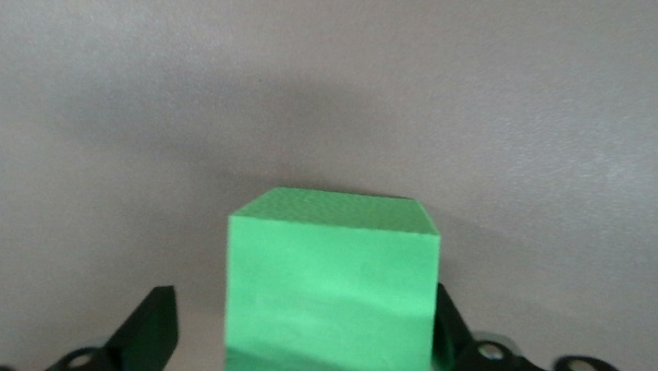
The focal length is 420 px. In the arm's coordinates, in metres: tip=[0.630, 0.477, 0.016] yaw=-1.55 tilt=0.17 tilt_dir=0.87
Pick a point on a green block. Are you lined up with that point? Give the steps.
Green block: pixel (329, 296)
Spot straight below the gripper: (299, 292)
Gap right in the picture ≈ 0.017 m
Gap up in the picture ≈ 0.017 m
Picture right, in the arm's axes = (cos(yaw), sin(yaw)) = (cos(-1.55), sin(-1.55)) = (0.021, -1.000)
Picture up, in the arm's axes = (-sin(yaw), cos(yaw)) = (1.000, 0.021)
Move = gap right * picture right + gap up * picture up = 0.017 * (0.021, -1.000) + 0.017 * (1.000, 0.021) = (0.017, -0.017) m
Target = tip + move = (0.630, 0.477) + (0.017, -0.017) = (0.647, 0.460) m
Distance to move = sqrt(0.017^2 + (-0.017)^2) = 0.024 m
Lined up (within 0.02 m)? 0.024 >= 0.02, so no
